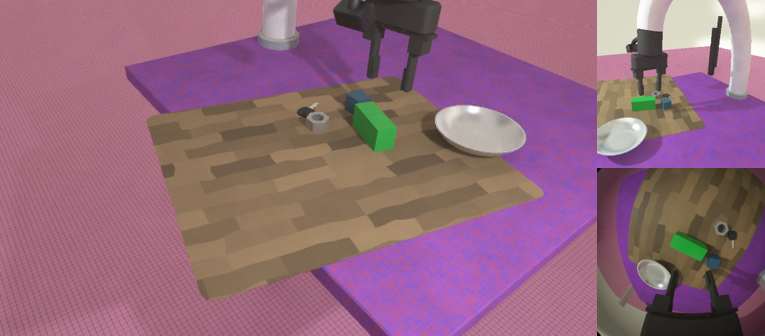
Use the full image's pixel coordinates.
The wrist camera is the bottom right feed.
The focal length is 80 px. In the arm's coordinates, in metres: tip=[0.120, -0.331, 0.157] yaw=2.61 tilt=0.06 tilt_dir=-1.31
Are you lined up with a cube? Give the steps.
Cube: at (713, 261)
Where the gripper would land: (692, 255)
Gap right in the picture ≈ 0.051 m
Gap up in the picture ≈ 0.001 m
Picture right, in the arm's axes = (cos(yaw), sin(yaw)) = (cos(2.61), sin(2.61)) = (-0.862, 0.507)
Picture up, in the arm's axes = (-sin(yaw), cos(yaw)) = (-0.507, -0.862)
Move = gap right * picture right + gap up * picture up = 0.051 * (-0.862, 0.507) + 0.001 * (-0.507, -0.862) = (-0.044, 0.025) m
Goal = tip + move = (0.120, -0.331) + (-0.044, 0.025) = (0.076, -0.306) m
Length of the move = sqrt((-0.044)^2 + 0.025^2) = 0.051 m
Lined up (within 0.02 m)? 0.051 >= 0.02, so no
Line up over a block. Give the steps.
Block: at (688, 246)
Where the gripper would land: (692, 255)
Gap right in the picture ≈ -0.009 m
Gap up in the picture ≈ 0.041 m
Picture right, in the arm's axes = (cos(yaw), sin(yaw)) = (cos(2.61), sin(2.61)) = (-0.862, 0.507)
Picture up, in the arm's axes = (-sin(yaw), cos(yaw)) = (-0.507, -0.862)
Move = gap right * picture right + gap up * picture up = -0.009 * (-0.862, 0.507) + 0.041 * (-0.507, -0.862) = (-0.013, -0.040) m
Goal = tip + move = (0.120, -0.331) + (-0.013, -0.040) = (0.107, -0.371) m
Length of the move = sqrt((-0.013)^2 + (-0.040)^2) = 0.042 m
Lined up before moving (within 0.02 m)? 0.042 >= 0.02, so no
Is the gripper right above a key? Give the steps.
Key: at (732, 237)
Where the gripper would land: (692, 255)
Gap right in the picture ≈ 0.104 m
Gap up in the picture ≈ 0.059 m
Picture right, in the arm's axes = (cos(yaw), sin(yaw)) = (cos(2.61), sin(2.61)) = (-0.862, 0.507)
Picture up, in the arm's axes = (-sin(yaw), cos(yaw)) = (-0.507, -0.862)
Move = gap right * picture right + gap up * picture up = 0.104 * (-0.862, 0.507) + 0.059 * (-0.507, -0.862) = (-0.120, 0.002) m
Goal = tip + move = (0.120, -0.331) + (-0.120, 0.002) = (0.000, -0.329) m
Length of the move = sqrt((-0.120)^2 + 0.002^2) = 0.120 m
Lined up (within 0.02 m)? 0.120 >= 0.02, so no
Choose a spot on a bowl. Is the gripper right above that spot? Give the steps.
Bowl: at (654, 274)
Where the gripper would land: (692, 255)
Gap right in the picture ≈ -0.138 m
Gap up in the picture ≈ -0.081 m
Picture right, in the arm's axes = (cos(yaw), sin(yaw)) = (cos(2.61), sin(2.61)) = (-0.862, 0.507)
Picture up, in the arm's axes = (-sin(yaw), cos(yaw)) = (-0.507, -0.862)
Move = gap right * picture right + gap up * picture up = -0.138 * (-0.862, 0.507) + (-0.081) * (-0.507, -0.862) = (0.160, 0.000) m
Goal = tip + move = (0.120, -0.331) + (0.160, 0.000) = (0.280, -0.331) m
Length of the move = sqrt(0.160^2 + 0.000^2) = 0.160 m
Lined up (within 0.02 m)? 0.160 >= 0.02, so no
